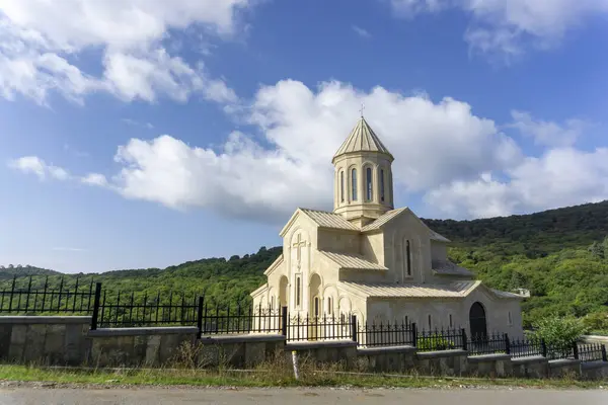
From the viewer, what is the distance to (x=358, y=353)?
9680 millimetres

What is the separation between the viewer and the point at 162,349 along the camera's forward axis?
8.14 meters

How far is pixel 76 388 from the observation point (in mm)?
6254

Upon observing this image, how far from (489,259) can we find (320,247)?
127ft

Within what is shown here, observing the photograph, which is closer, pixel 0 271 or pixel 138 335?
pixel 138 335

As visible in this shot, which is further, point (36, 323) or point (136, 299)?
point (136, 299)

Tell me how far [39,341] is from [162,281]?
30.5 metres

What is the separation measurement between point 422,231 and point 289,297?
796cm

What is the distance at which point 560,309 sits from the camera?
107ft

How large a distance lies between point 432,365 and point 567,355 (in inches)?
299

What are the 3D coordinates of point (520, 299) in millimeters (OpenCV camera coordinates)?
(12058, 5393, 21734)

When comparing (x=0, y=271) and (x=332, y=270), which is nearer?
(x=332, y=270)

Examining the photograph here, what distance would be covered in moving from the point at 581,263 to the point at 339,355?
43558 mm

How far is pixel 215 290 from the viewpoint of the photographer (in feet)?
103

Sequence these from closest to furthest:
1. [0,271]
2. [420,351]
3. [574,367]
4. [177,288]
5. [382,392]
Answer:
[382,392] → [420,351] → [574,367] → [177,288] → [0,271]

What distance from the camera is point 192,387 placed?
6746 mm

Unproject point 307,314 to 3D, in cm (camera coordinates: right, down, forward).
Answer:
(17, 539, 1877)

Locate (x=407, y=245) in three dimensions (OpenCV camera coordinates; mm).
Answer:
(5489, 2276, 20609)

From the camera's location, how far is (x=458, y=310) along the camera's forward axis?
18.9m

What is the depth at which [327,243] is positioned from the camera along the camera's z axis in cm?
1970

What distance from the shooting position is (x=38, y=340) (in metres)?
7.58

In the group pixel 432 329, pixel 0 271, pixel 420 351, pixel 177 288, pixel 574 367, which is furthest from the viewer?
pixel 0 271

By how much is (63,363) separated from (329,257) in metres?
12.3
